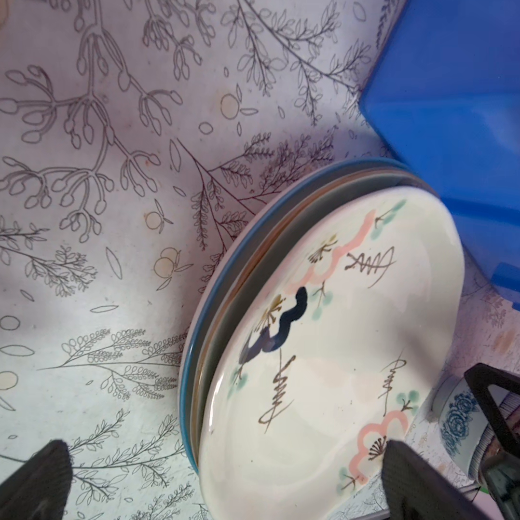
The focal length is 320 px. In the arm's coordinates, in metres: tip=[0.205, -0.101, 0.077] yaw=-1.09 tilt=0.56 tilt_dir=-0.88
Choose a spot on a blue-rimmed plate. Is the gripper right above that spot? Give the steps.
Blue-rimmed plate: at (204, 310)
Going straight down, the gripper lands at: (144, 341)
Offset right in the picture ≈ 0.019 m
Offset up in the picture ≈ 0.019 m
Picture right, in the arm's axes = (cos(yaw), sin(yaw)) = (cos(-1.09), sin(-1.09)) = (0.462, -0.887)
Picture up, in the arm's axes = (-sin(yaw), cos(yaw)) = (0.887, 0.462)
Move = offset right × picture right + offset up × picture up = 0.019 × (0.462, -0.887) + 0.019 × (0.887, 0.462) = (0.026, -0.008) m
Target = tip + move = (0.205, -0.101) + (0.026, -0.008) = (0.231, -0.109) m
Distance to move = √(0.026² + (-0.008)²) = 0.027 m
Lined up (within 0.02 m)? 0.027 ≥ 0.02, so no
